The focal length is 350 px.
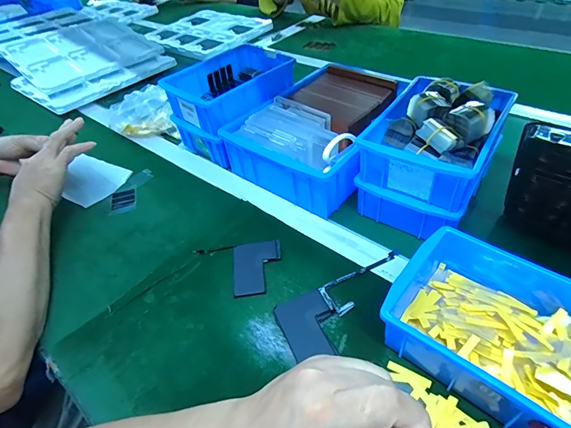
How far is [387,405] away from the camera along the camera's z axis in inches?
6.84

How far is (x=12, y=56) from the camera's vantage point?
99.7 cm

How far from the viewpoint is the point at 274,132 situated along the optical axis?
518mm

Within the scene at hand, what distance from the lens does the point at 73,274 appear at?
1.448 feet

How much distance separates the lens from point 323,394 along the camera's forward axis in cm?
18.4

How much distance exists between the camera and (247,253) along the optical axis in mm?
448

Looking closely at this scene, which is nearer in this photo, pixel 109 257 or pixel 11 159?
pixel 109 257

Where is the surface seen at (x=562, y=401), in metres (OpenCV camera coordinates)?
(0.228, 0.154, 0.284)

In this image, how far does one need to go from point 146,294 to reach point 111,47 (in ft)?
3.017

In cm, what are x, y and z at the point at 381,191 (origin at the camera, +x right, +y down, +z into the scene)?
(11.8, -2.8, 43.1)

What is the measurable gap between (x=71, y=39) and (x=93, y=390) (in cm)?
110.2

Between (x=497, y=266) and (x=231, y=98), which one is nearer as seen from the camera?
(x=497, y=266)

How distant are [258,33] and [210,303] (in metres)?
0.947

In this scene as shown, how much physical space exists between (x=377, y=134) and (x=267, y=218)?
0.604 feet

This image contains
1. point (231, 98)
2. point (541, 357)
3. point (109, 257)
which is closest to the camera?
point (541, 357)

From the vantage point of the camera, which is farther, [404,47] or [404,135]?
[404,47]

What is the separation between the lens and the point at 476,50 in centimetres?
86.9

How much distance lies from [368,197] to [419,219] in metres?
0.069

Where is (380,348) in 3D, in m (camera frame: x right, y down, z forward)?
(0.095, 0.135, 0.350)

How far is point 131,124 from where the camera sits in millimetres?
677

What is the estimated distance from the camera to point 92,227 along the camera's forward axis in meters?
0.506

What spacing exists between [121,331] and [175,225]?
0.546ft

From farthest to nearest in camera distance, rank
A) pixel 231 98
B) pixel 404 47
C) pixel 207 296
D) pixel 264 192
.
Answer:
pixel 404 47 > pixel 264 192 > pixel 231 98 > pixel 207 296
